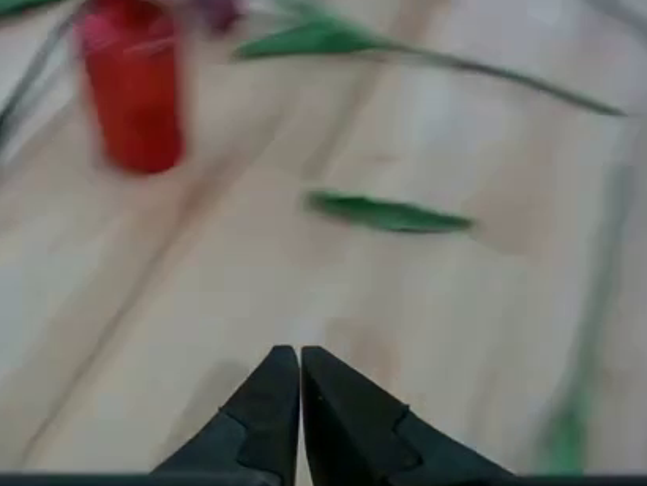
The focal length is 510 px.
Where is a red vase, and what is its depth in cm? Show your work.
Location: (125, 29)
Edge pixels: (88, 83), (179, 78)
Size in pixels = √((179 - 88)² + (83 - 78)²) = 91 px
Real size ≈ 4.7 cm
Depth = focal length × real size / size in pixels = 510 × 4.7 / 91 = 26.3 cm
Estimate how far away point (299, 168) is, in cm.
33.0
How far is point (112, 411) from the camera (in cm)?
25.0
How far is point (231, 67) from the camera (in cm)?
36.9
